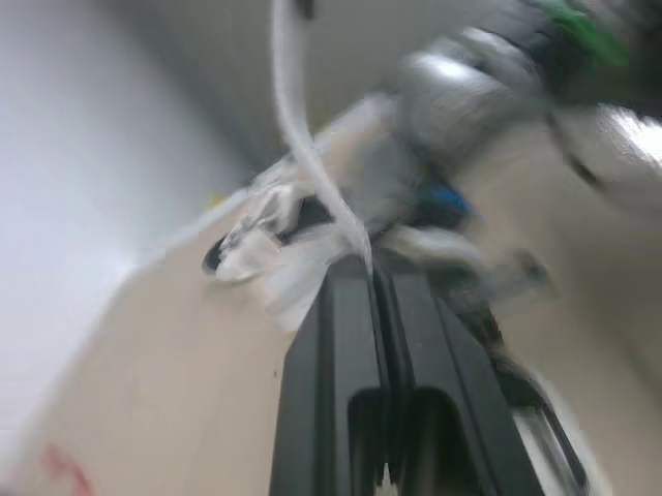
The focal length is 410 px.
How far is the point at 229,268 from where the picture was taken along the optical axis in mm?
514

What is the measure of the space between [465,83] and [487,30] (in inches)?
1.50

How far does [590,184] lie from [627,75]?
0.223 feet

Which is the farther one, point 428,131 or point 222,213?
point 222,213

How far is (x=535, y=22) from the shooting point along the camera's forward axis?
20.6cm

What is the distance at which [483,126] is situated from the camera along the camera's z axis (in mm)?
206

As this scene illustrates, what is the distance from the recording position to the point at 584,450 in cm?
17.4

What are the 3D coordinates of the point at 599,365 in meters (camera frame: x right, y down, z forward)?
(0.126, 0.055, 0.194)

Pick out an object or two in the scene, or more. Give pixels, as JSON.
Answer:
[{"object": "thin white strap", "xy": [300, 134]}]

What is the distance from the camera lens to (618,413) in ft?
0.576

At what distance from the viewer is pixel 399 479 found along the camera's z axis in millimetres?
66

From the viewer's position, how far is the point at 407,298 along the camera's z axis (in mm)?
72

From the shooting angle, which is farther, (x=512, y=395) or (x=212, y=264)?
(x=212, y=264)

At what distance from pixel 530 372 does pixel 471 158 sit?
0.115 metres

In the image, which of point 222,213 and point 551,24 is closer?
point 551,24

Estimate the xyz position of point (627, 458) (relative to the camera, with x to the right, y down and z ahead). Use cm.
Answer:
(11.8, 8.4, 16.4)

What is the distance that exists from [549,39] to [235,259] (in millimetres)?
406

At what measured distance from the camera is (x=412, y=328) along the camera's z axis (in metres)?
0.067
